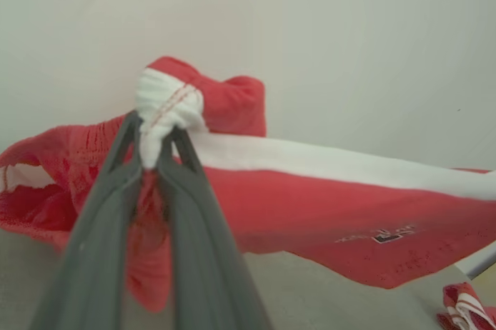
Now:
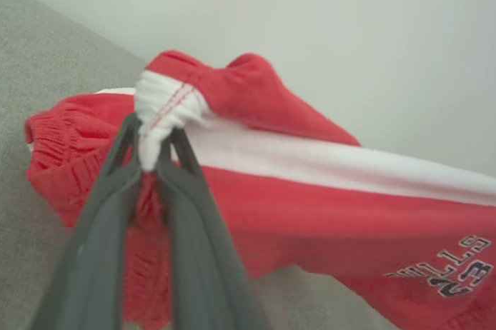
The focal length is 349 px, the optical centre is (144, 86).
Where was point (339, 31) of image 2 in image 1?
[317, 99]
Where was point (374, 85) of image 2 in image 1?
[362, 141]
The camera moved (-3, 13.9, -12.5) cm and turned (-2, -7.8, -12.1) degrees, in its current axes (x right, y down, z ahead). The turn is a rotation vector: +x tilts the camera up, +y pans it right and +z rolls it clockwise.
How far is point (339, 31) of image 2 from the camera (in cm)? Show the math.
Same point in image 1: (317, 99)
Lens distortion: small
Without the rotation = (317, 99) rotated by (2, 7.8, 12.1) degrees = (374, 132)
Disparity in y = 132 - 31 = 101 px
Pixels from centre = 132 - 86 = 46 px
Depth = (focal length * move down - pixels from centre * move ahead) / disparity = (349 * 13.9 - 46 * (-12.5)) / 101 = (4851.1 - (-575)) / 101 = 5426.1 / 101 = 53.7 cm
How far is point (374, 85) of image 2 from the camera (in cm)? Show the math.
Same point in image 1: (362, 141)
Lens distortion: small
Without the rotation = (362, 141) rotated by (2, 7.8, 12.1) degrees = (415, 187)
Disparity in y = 187 - 85 = 102 px
Pixels from centre = 187 - 86 = 101 px
Depth = (focal length * move down - pixels from centre * move ahead) / disparity = (349 * 13.9 - 101 * (-12.5)) / 102 = (4851.1 - (-1262.5)) / 102 = 6113.6 / 102 = 59.9 cm
